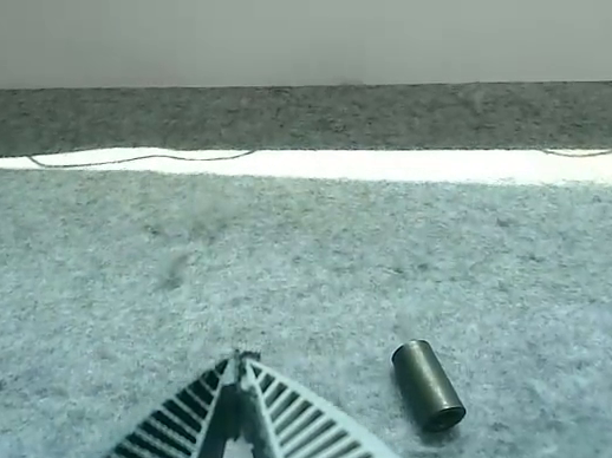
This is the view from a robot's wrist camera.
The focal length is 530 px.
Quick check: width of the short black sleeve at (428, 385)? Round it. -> Around 2 cm.
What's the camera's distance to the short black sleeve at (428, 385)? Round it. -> Around 21 cm.
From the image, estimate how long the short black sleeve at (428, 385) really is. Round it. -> Around 4 cm.
